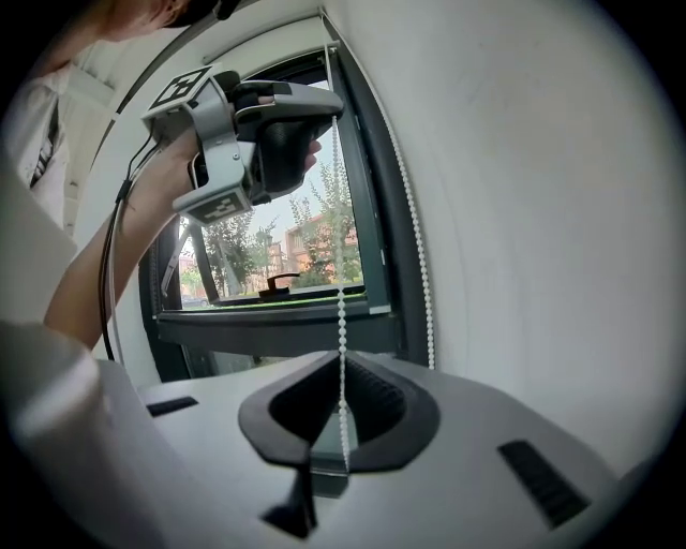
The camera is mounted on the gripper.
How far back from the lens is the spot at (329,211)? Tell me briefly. I'd say 46.7 centimetres.
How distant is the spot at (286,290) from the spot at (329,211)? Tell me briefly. Straight line: 29.1 centimetres.
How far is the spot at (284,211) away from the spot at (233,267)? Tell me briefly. Roughly 30.2 centimetres in a straight line.
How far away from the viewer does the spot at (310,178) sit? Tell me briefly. It's roughly 45.6 centimetres from the lens.
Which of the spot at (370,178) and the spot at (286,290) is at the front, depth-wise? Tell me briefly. The spot at (370,178) is nearer the lens.
